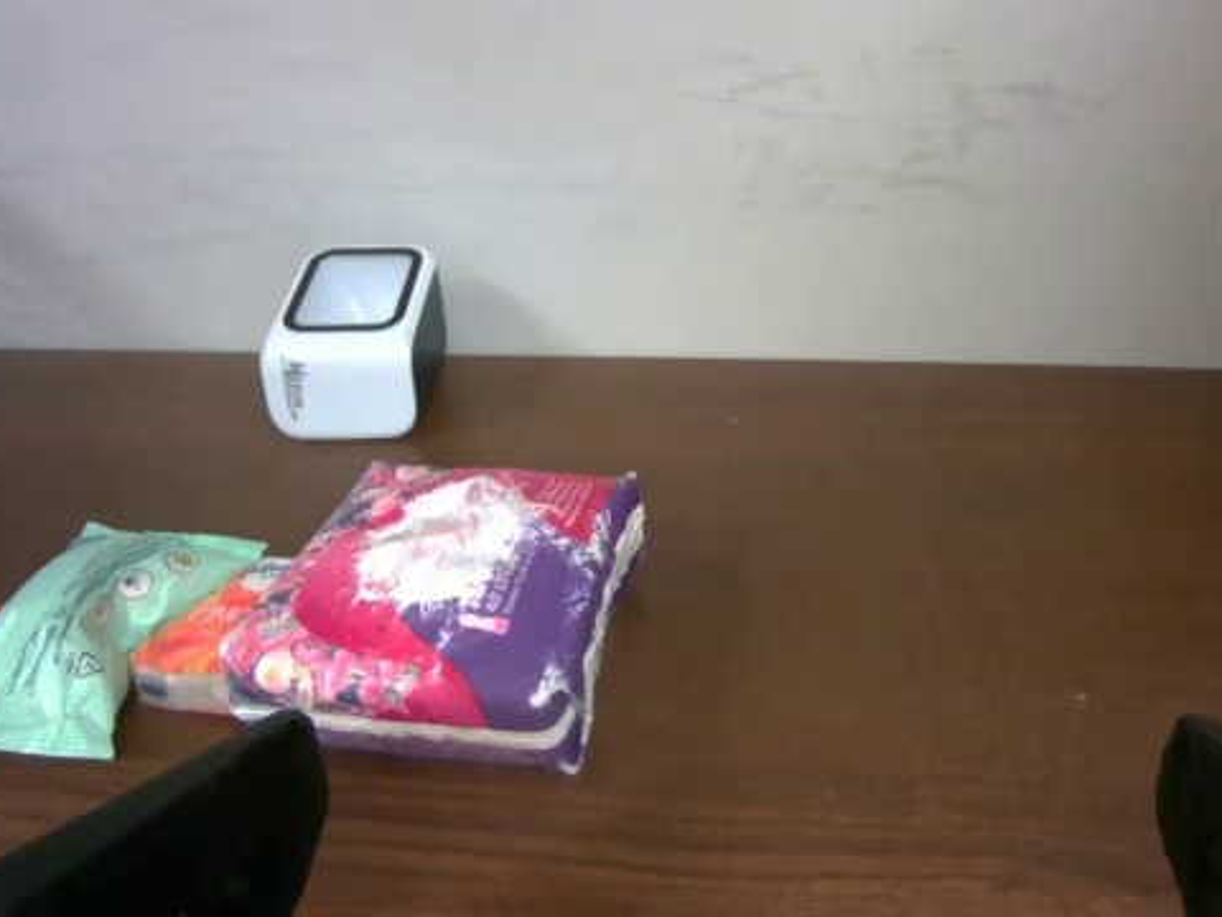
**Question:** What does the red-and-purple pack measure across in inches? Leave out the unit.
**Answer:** 4.7

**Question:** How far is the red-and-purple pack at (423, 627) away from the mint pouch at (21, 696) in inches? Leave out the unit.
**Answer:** 5.6

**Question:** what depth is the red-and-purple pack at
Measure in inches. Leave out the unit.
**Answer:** 10.9

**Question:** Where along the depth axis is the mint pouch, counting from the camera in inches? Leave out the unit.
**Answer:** 11.0

